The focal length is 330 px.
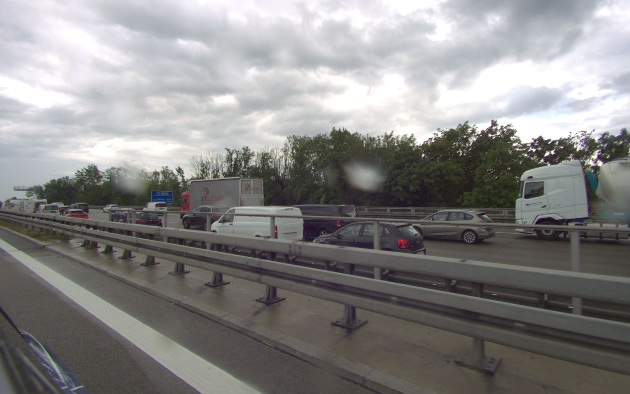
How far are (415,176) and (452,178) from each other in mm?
3616

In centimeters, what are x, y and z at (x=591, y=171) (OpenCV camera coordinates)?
(1325, -110, 1540)

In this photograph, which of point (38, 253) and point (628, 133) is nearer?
point (38, 253)

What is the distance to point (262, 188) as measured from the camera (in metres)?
27.9

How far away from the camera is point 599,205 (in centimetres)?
1518

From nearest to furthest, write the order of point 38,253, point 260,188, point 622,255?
point 38,253
point 622,255
point 260,188

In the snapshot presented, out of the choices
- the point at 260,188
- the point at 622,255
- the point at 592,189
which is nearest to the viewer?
the point at 622,255

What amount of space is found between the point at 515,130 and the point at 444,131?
7124mm

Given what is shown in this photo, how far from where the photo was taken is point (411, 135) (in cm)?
4531

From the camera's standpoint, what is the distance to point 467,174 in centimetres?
3660

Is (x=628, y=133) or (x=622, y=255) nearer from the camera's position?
(x=622, y=255)

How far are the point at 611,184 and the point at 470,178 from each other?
2162 centimetres

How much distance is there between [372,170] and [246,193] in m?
17.6

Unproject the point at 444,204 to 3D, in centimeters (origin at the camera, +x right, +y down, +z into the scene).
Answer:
(1384, 81, 3363)

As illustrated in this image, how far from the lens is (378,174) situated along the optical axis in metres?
37.2

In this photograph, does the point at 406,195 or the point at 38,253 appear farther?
the point at 406,195

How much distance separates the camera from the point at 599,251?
1255cm

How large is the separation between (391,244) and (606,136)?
33540 mm

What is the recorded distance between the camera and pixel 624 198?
14.9 meters

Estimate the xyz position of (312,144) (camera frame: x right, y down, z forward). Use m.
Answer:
(0.44, -10.51, 68.54)

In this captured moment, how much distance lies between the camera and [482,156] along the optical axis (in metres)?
32.8

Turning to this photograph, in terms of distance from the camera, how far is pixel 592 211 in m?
15.4

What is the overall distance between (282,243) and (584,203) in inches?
568
